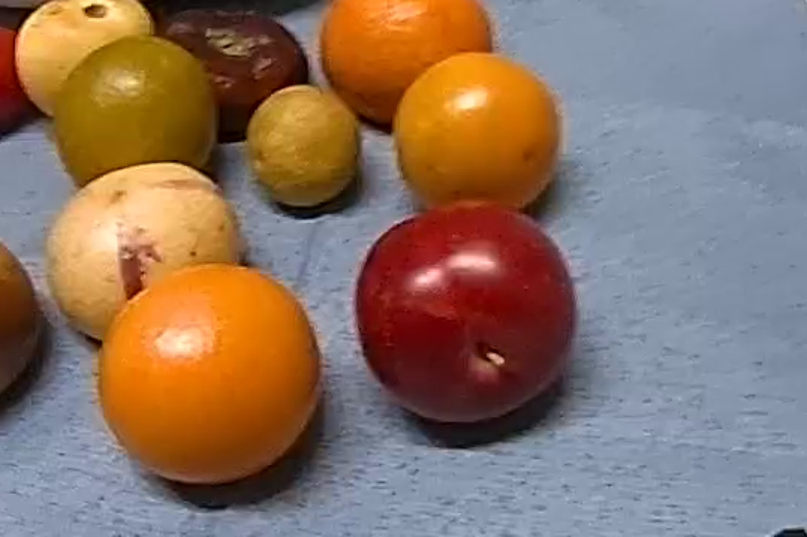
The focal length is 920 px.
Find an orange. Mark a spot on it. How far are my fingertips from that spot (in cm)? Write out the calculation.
Where the fingertips would meet: pixel (374, 535), depth ≈ 12.9 cm
Orange: pixel (208, 367), depth ≈ 14.3 cm
Forward = object depth - fingertip depth = 14.3 - 12.9 = 1.4 cm
Right of the fingertips ≈ -2.6 cm
Down from the fingertips ≈ -2.3 cm
Distance = sqrt(forward^2 + right^2 + down^2) = sqrt(1.4^2 + (-2.6)^2 + (-2.3)^2) = 3.7 cm
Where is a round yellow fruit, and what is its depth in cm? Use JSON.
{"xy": [66, 30], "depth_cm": 22.6}
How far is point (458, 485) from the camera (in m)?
0.157
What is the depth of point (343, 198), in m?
0.217
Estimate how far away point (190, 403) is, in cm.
14.3
